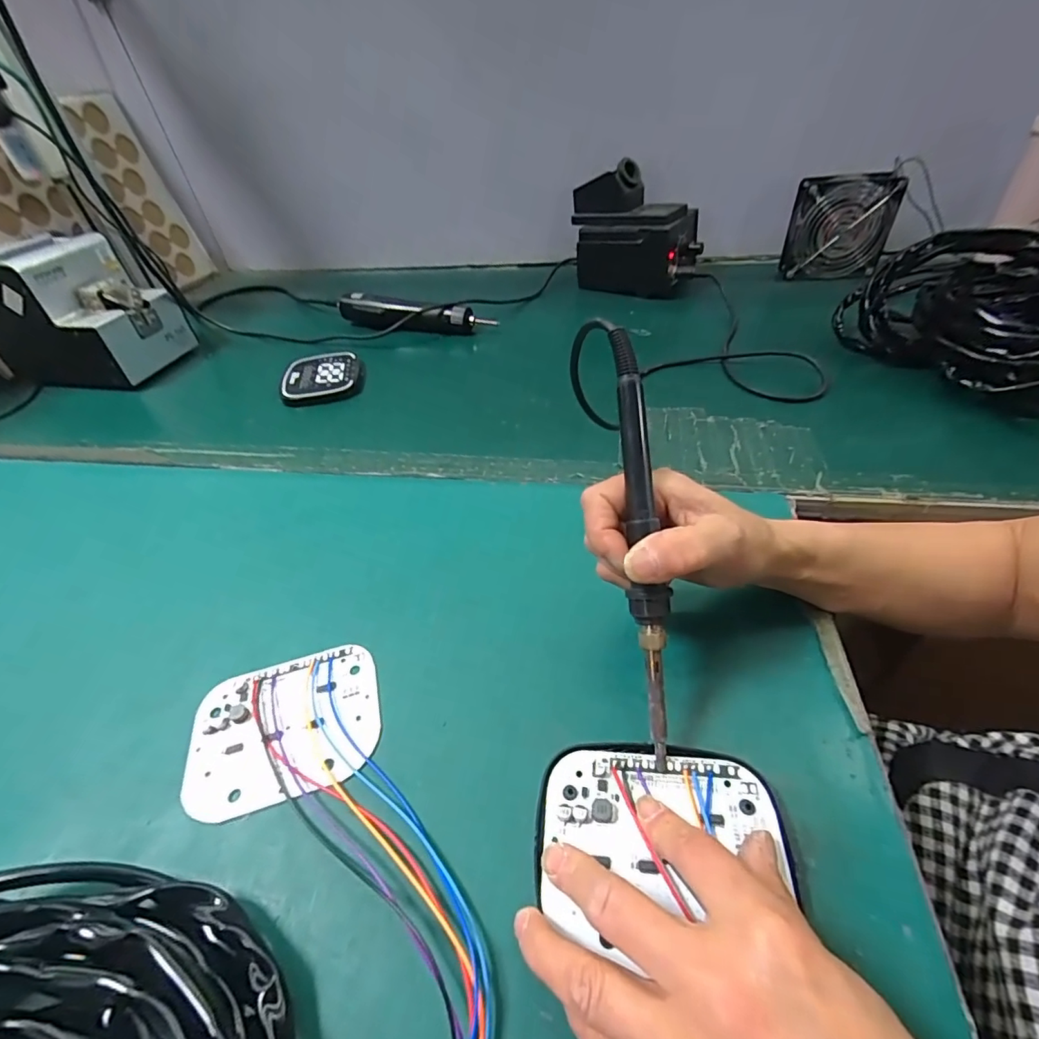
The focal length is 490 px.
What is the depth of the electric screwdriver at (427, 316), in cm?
68.3
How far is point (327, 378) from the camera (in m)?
0.582
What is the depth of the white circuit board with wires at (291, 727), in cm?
27.8
